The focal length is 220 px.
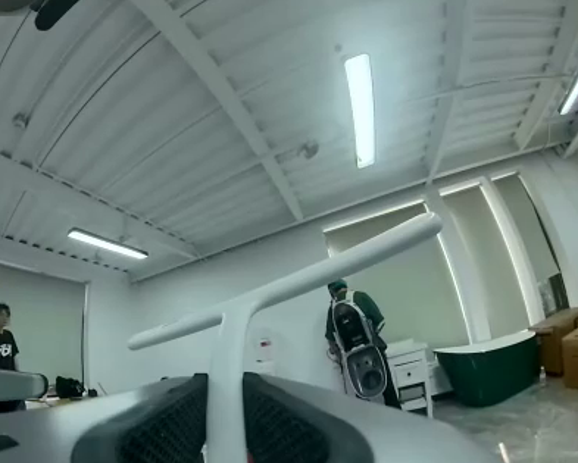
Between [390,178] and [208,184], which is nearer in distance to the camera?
[208,184]

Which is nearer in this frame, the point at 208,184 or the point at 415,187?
the point at 208,184

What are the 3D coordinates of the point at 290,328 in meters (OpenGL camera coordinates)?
(0.065, -1.350, -2.970)

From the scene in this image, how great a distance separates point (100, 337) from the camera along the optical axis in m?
2.802

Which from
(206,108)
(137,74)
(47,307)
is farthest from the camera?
(47,307)

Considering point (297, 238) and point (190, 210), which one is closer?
point (190, 210)

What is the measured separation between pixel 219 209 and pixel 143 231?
3.734 feet

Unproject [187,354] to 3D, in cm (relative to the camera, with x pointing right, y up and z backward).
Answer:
(-164.5, -210.9, -310.8)

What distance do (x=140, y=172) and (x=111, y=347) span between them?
349.9cm

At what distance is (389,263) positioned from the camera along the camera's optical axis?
3093mm

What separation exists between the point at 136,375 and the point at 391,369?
14.628ft

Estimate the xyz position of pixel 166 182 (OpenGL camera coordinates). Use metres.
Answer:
(-1.302, 0.577, -2.182)

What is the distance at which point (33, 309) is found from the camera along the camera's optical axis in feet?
6.335

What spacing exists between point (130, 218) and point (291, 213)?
2313 millimetres

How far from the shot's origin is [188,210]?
2.736m

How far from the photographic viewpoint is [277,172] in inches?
93.37

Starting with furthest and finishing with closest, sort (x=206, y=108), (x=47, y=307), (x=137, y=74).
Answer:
(x=47, y=307) → (x=206, y=108) → (x=137, y=74)

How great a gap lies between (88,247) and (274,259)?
315.8 centimetres

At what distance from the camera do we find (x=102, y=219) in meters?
2.032

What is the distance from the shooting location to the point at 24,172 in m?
1.161

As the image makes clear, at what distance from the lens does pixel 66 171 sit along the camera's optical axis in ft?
4.882

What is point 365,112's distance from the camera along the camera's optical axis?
1693 mm

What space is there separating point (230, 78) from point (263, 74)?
25.4cm
